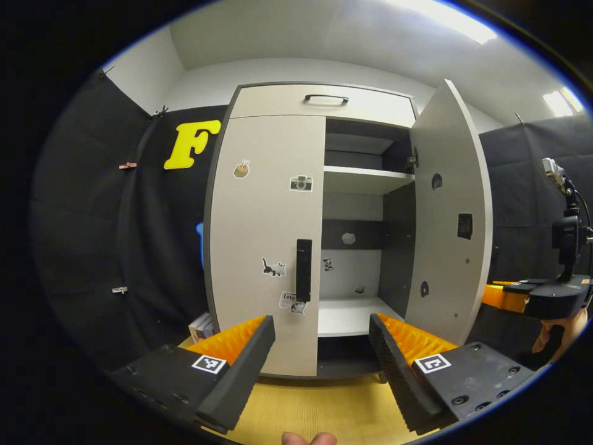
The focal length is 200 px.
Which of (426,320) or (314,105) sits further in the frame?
(314,105)

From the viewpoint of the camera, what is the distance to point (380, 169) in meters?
0.697

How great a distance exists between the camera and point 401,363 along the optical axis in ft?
0.225

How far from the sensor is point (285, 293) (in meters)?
0.417

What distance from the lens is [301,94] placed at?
0.441 m

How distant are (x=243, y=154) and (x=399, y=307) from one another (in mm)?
646

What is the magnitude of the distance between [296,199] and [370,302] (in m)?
0.516

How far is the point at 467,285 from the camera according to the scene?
0.206 meters

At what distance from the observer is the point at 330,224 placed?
0.714 m

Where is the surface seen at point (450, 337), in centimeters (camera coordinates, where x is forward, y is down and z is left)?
(20.8, 23.0, -25.7)

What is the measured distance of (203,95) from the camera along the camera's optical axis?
86.7cm

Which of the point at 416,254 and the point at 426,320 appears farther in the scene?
the point at 416,254

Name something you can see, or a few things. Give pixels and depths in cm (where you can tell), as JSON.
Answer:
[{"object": "black-and-white cat", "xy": [274, 267], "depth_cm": 41.8}, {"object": "shoe cabinet", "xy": [264, 204], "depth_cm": 42.4}, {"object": "counter", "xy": [322, 415]}, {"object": "black handle", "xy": [303, 270], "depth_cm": 38.1}]

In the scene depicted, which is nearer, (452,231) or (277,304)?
(452,231)

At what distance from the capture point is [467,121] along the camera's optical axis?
188mm

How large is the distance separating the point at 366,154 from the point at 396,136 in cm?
22.1

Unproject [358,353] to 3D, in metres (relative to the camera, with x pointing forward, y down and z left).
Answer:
(0.540, 0.542, -0.206)

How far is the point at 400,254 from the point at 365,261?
0.195m
